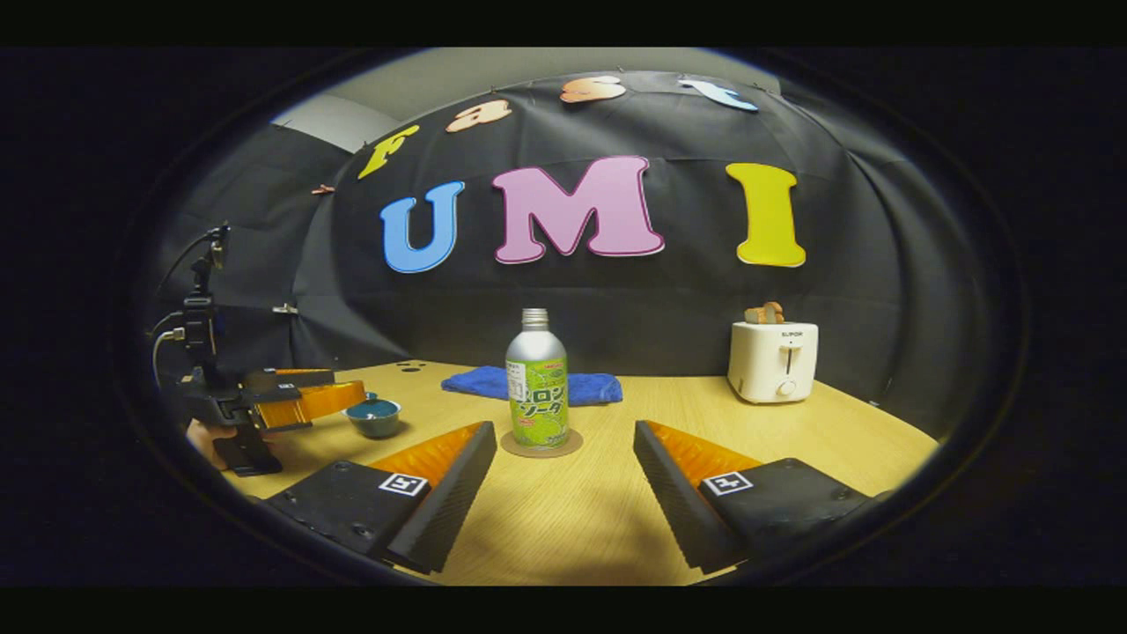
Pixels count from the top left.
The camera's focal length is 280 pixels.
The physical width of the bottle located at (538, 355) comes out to 6 centimeters.
